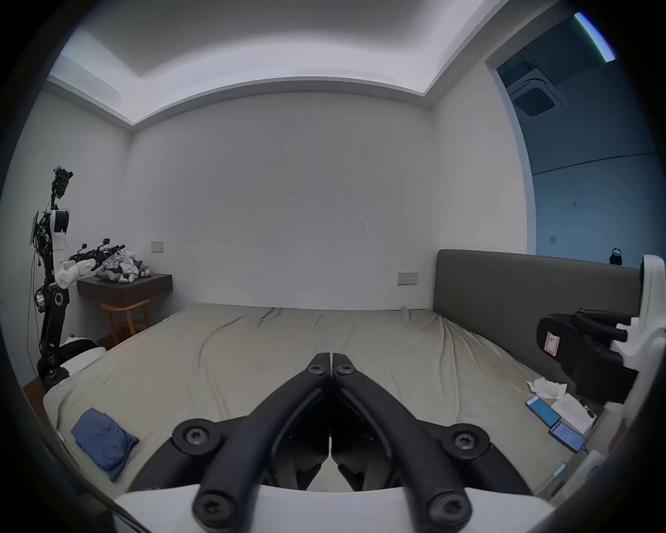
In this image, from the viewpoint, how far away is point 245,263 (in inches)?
54.69

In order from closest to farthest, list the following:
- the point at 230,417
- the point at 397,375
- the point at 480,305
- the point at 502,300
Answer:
the point at 230,417
the point at 397,375
the point at 502,300
the point at 480,305

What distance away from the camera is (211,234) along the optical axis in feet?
4.404

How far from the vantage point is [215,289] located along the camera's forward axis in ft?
4.570

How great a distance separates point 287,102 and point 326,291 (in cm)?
161.7

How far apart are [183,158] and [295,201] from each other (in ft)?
3.818

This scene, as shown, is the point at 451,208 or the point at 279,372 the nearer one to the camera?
the point at 279,372

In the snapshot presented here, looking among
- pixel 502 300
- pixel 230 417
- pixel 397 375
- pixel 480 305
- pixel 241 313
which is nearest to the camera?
pixel 230 417

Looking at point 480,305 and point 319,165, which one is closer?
point 480,305

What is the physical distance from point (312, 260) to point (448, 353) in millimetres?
1056

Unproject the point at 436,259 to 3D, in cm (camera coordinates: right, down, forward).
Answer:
(84.9, -6.9, 149.4)

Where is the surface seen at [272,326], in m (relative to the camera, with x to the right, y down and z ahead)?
(-0.370, 0.355, 1.128)

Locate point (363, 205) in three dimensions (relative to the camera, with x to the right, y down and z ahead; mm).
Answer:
(218, -460, 1403)

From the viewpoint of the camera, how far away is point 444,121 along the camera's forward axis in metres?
1.193

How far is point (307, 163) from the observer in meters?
1.337

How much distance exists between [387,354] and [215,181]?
167.2cm

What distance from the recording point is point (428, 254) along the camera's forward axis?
1.485 m

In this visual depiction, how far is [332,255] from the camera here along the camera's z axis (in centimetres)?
143.1

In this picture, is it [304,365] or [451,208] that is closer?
[304,365]

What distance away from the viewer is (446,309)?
130.0 cm

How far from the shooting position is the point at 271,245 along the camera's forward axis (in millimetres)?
1389

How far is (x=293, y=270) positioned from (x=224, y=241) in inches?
23.12

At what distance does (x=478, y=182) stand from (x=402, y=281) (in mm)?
929
